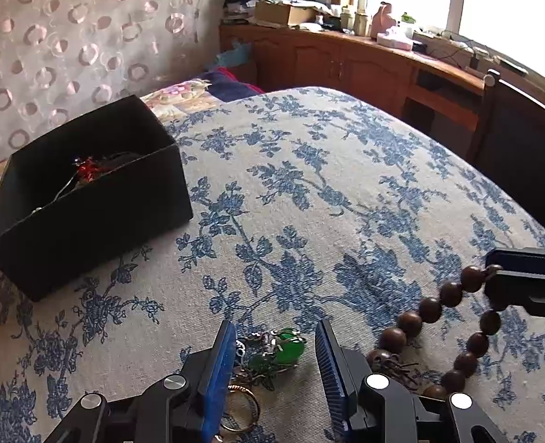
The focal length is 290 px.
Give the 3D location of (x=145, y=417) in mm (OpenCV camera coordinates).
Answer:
(-34, 50, 56)

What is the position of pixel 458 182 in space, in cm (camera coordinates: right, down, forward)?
(17.4, -4.2, 22.7)

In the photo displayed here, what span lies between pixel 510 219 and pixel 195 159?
29.0 cm

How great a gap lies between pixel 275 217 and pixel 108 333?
12.2 cm

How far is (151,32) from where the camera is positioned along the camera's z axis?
1.49 m

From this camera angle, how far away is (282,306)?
0.14 meters

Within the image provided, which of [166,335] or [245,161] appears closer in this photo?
[166,335]

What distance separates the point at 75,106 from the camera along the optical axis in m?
1.45

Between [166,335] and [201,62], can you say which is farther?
[201,62]

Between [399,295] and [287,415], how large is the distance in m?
0.09

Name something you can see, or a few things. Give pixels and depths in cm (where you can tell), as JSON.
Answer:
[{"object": "blue-flowered bedspread", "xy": [322, 173], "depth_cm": 21.9}, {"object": "cluttered wooden cabinet", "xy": [346, 58], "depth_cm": 120.4}, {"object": "gold ring", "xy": [239, 409]}, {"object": "green pendant", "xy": [289, 349], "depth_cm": 11.4}, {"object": "open black box", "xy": [91, 237], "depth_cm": 13.7}, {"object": "bracelet", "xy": [430, 312]}]

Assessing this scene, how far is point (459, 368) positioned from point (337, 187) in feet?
0.48

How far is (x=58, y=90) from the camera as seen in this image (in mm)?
1303

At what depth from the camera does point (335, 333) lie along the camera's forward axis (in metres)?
0.13

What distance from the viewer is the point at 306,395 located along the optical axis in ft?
0.35

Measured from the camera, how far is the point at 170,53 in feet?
5.45

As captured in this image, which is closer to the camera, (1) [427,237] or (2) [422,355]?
(2) [422,355]

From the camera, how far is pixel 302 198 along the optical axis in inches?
7.75
